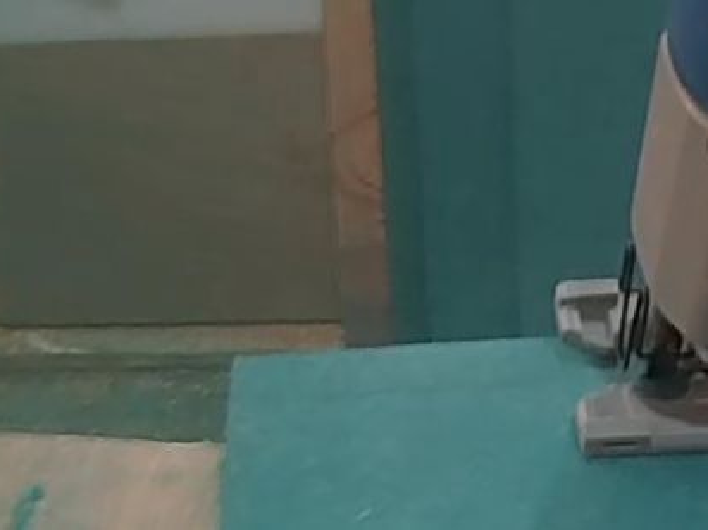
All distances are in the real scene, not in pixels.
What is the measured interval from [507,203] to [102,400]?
0.58 m

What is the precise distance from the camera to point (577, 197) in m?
1.14

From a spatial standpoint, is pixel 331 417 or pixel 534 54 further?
pixel 534 54

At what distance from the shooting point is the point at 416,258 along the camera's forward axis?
1188mm

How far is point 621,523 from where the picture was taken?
313mm

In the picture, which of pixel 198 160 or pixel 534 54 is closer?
pixel 534 54

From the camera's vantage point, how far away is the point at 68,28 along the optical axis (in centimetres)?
117.3

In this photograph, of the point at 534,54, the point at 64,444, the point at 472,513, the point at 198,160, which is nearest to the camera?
the point at 472,513

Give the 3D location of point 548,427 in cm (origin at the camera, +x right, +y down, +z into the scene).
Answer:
(6.6, 5.6, 33.5)

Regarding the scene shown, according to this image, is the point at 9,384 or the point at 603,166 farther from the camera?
the point at 9,384

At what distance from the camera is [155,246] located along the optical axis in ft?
4.18

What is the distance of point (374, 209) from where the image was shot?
117.8 centimetres

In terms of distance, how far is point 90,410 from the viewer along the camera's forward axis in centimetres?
127.2

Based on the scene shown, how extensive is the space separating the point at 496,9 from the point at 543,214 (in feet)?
0.79

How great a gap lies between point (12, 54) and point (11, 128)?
91mm

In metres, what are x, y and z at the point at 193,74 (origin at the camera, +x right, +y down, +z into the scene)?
(-0.193, -0.229, 1.190)

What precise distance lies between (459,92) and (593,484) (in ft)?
2.78

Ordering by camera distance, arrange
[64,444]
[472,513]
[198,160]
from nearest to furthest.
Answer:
[472,513], [64,444], [198,160]

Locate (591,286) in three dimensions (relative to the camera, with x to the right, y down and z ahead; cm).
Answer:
(8.7, 0.8, 35.9)

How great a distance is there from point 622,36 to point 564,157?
0.484ft

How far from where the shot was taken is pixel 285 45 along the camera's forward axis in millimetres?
1167

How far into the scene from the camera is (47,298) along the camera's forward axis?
4.259ft

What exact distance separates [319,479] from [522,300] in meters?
0.87
